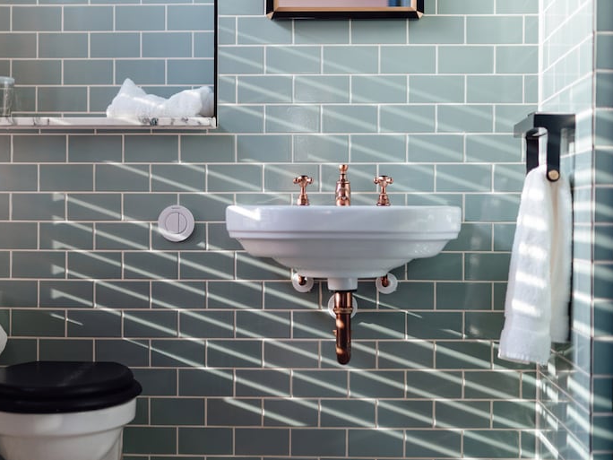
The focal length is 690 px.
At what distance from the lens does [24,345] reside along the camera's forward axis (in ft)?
7.33

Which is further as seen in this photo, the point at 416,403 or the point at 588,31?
the point at 416,403

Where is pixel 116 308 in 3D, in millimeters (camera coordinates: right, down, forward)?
(-617, 256, 2231)

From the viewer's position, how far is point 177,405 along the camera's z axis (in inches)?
87.6

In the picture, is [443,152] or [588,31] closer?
[588,31]

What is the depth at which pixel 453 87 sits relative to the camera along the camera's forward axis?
2.20 metres

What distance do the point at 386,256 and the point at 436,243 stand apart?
15 centimetres

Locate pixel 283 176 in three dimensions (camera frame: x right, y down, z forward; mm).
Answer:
(-73, -172, 2210)

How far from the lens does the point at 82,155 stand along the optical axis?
7.30 feet

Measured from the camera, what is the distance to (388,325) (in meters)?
2.23

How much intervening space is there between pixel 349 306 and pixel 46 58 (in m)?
1.29

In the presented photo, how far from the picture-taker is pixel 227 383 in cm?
222

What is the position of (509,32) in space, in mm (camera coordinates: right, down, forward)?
(643, -625, 2193)

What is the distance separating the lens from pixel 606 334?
5.46 ft

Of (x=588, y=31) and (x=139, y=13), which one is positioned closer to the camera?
(x=588, y=31)

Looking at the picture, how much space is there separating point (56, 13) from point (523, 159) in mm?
1600

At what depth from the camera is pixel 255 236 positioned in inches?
72.2

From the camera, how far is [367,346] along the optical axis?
2.22 m

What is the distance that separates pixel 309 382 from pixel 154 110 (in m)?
0.98

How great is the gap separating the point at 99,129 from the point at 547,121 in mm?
1359

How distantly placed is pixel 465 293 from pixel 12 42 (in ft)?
5.59
